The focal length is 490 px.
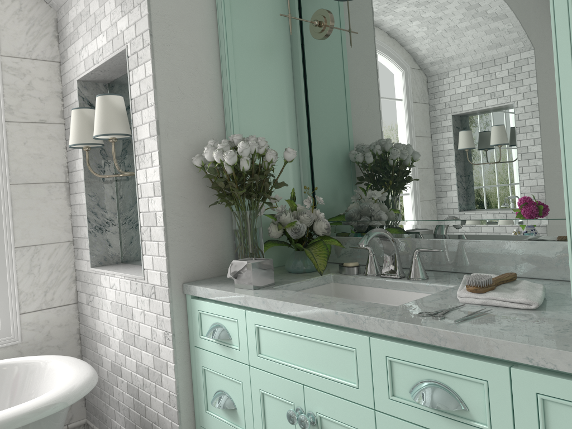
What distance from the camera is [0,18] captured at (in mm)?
2869

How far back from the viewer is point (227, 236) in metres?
2.38

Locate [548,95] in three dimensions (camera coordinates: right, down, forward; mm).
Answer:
(898, -337, 1695)

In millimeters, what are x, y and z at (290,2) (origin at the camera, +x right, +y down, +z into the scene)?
(25, -1010, 2615)

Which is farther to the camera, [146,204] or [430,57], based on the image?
[146,204]

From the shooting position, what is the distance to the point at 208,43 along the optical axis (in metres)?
2.36

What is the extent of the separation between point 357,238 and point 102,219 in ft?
5.01

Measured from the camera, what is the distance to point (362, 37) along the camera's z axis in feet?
7.50

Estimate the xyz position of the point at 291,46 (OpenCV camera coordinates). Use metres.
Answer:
(0.03, -0.79, 2.63)

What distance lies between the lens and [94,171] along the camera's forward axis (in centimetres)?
272

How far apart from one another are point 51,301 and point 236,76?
1782mm

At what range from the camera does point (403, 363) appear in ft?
4.40

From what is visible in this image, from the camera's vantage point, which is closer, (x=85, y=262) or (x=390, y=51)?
(x=390, y=51)

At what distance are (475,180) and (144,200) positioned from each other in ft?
4.71

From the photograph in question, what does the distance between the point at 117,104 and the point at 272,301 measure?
1298 millimetres

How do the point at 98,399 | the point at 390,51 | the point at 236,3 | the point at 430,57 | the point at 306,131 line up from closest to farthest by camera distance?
the point at 430,57, the point at 390,51, the point at 236,3, the point at 306,131, the point at 98,399

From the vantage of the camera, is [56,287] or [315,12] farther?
[56,287]

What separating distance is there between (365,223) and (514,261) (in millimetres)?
700

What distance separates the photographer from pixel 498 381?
44.7 inches

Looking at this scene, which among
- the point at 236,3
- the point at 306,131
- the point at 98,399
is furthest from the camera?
the point at 98,399

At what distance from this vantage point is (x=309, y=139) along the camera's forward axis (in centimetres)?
259

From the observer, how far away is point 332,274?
7.17ft

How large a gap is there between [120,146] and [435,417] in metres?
2.29
